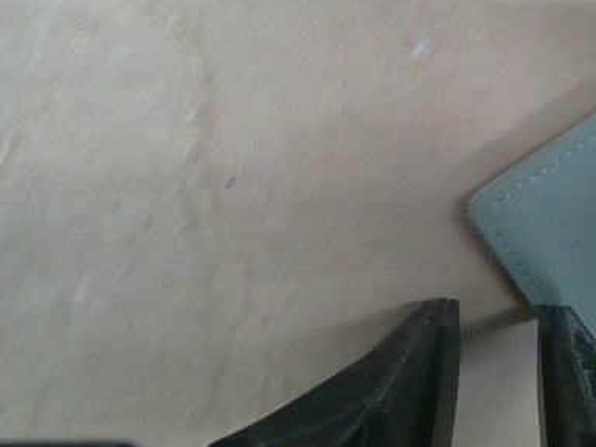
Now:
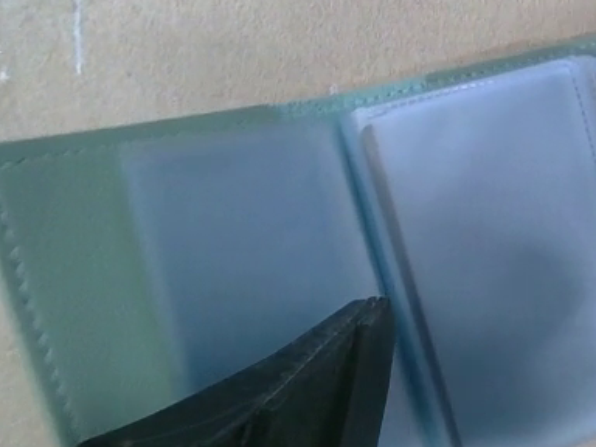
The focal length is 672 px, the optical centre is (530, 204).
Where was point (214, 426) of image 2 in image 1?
on the gripper
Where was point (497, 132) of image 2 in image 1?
out of view
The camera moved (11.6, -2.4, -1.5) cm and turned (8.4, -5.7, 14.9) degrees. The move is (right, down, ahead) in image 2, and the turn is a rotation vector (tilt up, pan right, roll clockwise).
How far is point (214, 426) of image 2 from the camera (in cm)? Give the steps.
Same point in image 1: it moves with the camera, so can't triangulate
Depth: about 7.9 cm
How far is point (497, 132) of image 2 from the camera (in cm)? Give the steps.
Same point in image 1: out of view, so can't triangulate
Depth: about 16.3 cm
